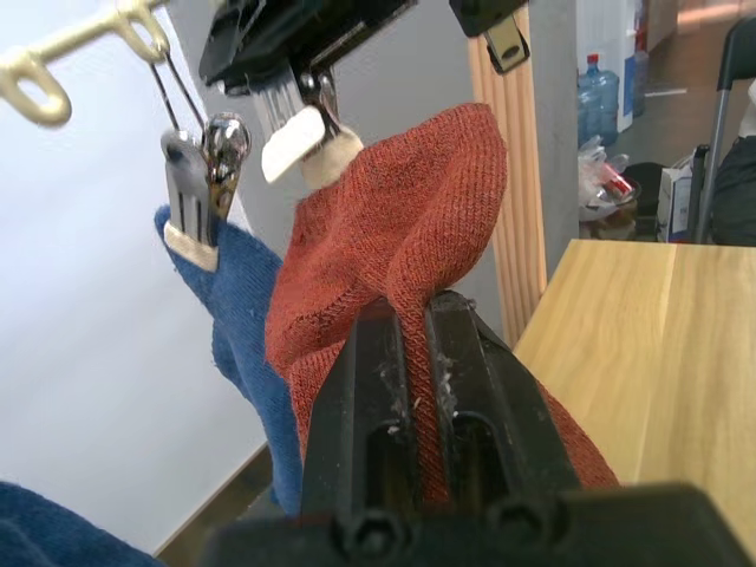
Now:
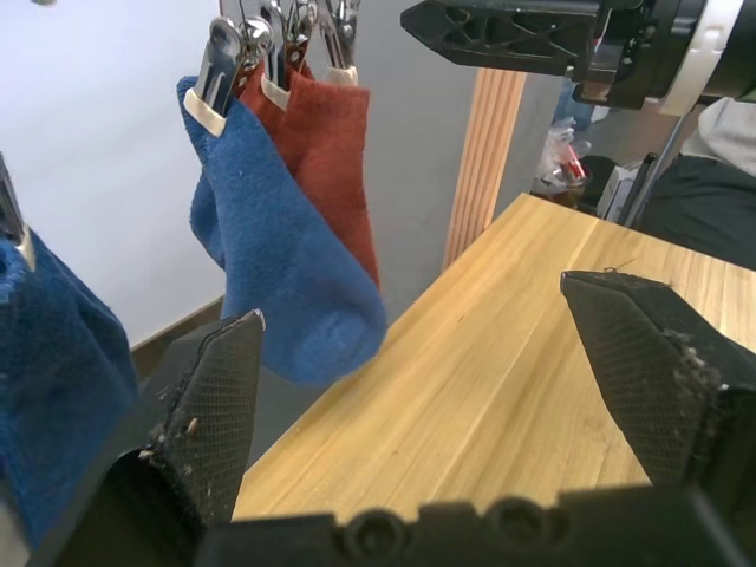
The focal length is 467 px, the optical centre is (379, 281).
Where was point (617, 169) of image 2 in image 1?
[666, 171]
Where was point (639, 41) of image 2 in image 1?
moved
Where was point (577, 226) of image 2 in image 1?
[652, 261]
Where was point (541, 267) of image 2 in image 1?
[626, 328]
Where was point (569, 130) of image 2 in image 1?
[600, 149]
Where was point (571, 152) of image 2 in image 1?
[609, 170]
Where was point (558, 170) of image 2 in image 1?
[601, 192]
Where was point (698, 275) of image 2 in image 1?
out of view
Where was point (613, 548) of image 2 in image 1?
on the gripper
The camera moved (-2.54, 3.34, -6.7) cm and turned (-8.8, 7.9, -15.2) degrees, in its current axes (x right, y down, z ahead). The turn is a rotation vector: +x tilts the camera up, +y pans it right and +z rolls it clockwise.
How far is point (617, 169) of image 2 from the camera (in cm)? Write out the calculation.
In image 1: (666, 171)
Lens distortion: small
With the camera's turn undone = (666, 171) rotated by (8.8, -7.9, 15.2) degrees = (619, 174)
Disparity in y = 174 - 169 = 5 px, too small to triangulate
Estimated depth ~ 133.2 cm
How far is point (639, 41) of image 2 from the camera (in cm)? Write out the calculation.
In image 1: it moved, so can't triangulate
Estimated depth ~ 16.8 cm
